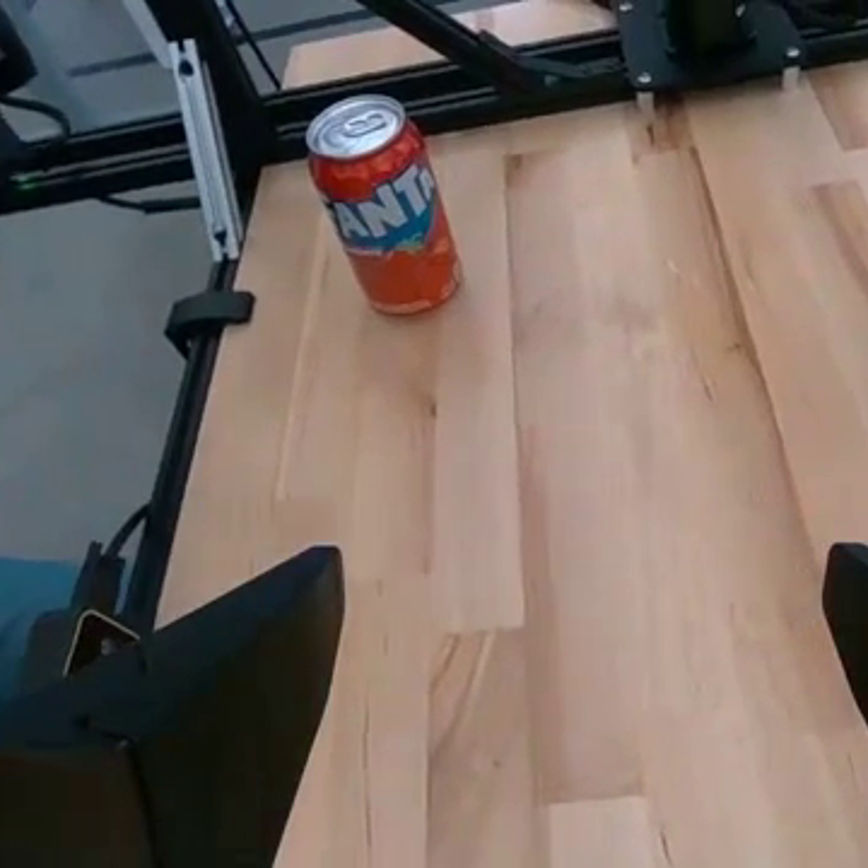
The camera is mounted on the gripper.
Prompt: What does the arm have to do, in the gripper's frame, to bring its fingertips to the can at (372, 177) (centimeters)? Answer in JSON. Positive means right and up and forward.
Response: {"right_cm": -9.0, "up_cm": 4.0, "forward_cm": 33.8}

